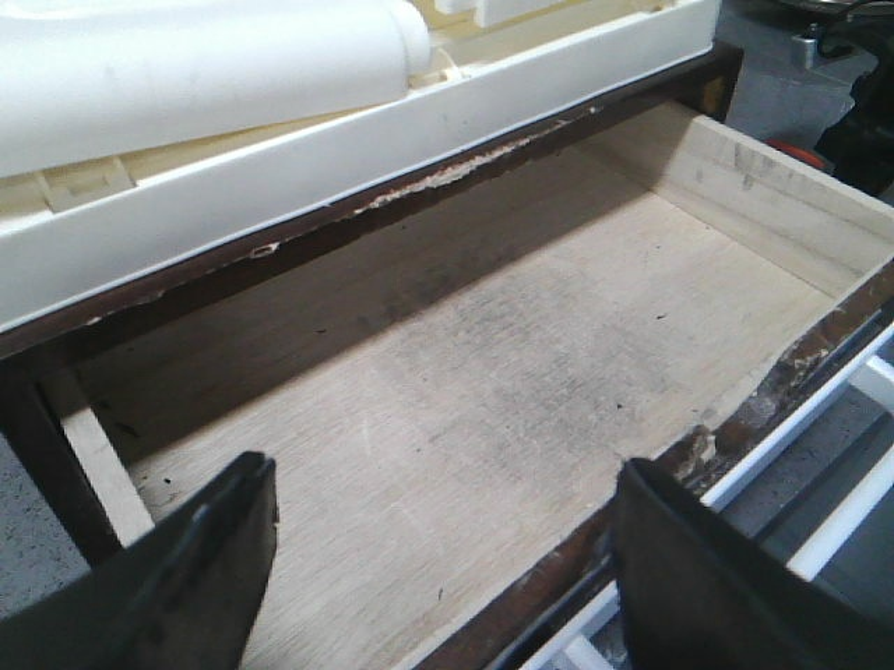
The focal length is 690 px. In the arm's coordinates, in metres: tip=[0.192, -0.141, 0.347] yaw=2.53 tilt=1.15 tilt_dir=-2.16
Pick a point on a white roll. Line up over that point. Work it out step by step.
White roll: at (104, 77)
Where the gripper would land: (446, 622)
Offset right in the picture ~ -0.083 m
Offset up in the picture ~ 0.099 m
Picture right, in the arm's axes = (cos(yaw), sin(yaw)) = (cos(2.53), sin(2.53)) = (-0.819, 0.574)
Picture up, in the arm's axes = (-sin(yaw), cos(yaw)) = (-0.574, -0.819)
Move = offset right * picture right + offset up * picture up = -0.083 * (-0.819, 0.574) + 0.099 * (-0.574, -0.819) = (0.011, -0.129) m
Goal = tip + move = (0.192, -0.141) + (0.011, -0.129) = (0.203, -0.270) m
Distance to move = sqrt(0.011**2 + (-0.129)**2) = 0.129 m
Lined up already (within 0.02 m)? 0.129 >= 0.02, so no
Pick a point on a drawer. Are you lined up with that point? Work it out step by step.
Drawer: at (449, 383)
Where the gripper would land: (446, 622)
Offset right in the picture ~ 0.000 m
Offset up in the picture ~ 0.121 m
Picture right, in the arm's axes = (cos(yaw), sin(yaw)) = (cos(2.53), sin(2.53)) = (-0.819, 0.574)
Picture up, in the arm's axes = (-sin(yaw), cos(yaw)) = (-0.574, -0.819)
Move = offset right * picture right + offset up * picture up = 0.000 * (-0.819, 0.574) + 0.121 * (-0.574, -0.819) = (-0.069, -0.099) m
Goal = tip + move = (0.192, -0.141) + (-0.069, -0.099) = (0.123, -0.240) m
Distance to move = sqrt((-0.069)**2 + (-0.099)**2) = 0.121 m
Lined up (within 0.02 m)? 0.121 >= 0.02, so no
